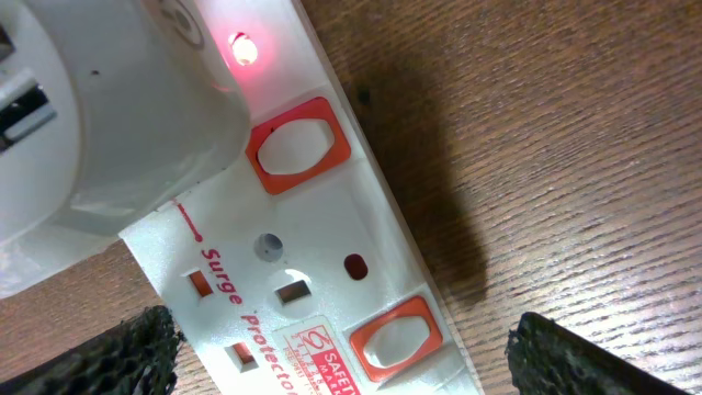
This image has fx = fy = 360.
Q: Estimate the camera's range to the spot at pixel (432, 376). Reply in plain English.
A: Somewhere near 3.6 in.
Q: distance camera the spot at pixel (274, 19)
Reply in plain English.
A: That's 3.0 in.
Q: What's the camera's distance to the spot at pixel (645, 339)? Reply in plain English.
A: Roughly 4.2 in from the viewpoint.
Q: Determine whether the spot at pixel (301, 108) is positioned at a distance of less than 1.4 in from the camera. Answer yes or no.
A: No.
